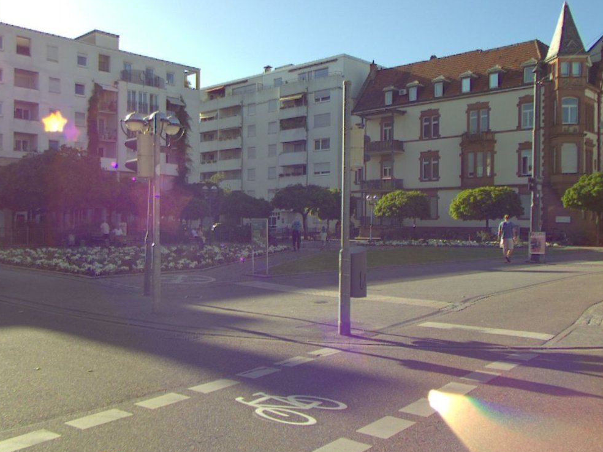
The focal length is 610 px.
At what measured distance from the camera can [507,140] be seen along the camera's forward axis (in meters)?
59.5

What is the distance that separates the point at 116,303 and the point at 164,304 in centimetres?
98

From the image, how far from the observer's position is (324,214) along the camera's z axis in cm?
6324

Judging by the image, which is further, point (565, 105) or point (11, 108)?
point (565, 105)

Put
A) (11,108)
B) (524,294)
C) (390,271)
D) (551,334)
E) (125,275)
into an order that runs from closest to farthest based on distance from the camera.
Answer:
(551,334) → (524,294) → (125,275) → (390,271) → (11,108)

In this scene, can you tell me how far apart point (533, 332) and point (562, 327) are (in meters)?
0.74

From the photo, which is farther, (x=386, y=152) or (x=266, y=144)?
(x=266, y=144)

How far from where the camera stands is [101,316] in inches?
386

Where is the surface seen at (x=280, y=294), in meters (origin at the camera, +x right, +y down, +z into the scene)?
(-0.46, 1.41, 13.12)

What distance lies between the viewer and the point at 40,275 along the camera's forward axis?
51.4 feet

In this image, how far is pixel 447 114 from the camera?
6307 cm

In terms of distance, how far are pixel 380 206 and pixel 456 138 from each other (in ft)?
34.8

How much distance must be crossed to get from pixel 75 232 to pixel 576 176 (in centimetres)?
4251

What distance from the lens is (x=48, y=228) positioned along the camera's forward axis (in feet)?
111

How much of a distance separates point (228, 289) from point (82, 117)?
48285 millimetres

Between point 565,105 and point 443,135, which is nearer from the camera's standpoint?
point 565,105

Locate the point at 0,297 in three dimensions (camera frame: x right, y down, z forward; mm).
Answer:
(-6562, 1517, 12462)

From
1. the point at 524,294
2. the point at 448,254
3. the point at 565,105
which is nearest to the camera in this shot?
the point at 524,294

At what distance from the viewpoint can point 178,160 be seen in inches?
2596

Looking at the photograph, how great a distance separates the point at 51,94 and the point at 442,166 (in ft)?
126

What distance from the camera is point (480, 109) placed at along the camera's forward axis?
61.0 metres

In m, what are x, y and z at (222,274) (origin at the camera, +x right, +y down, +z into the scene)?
(-2.18, 1.29, 16.58)

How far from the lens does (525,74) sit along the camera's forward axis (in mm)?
58784
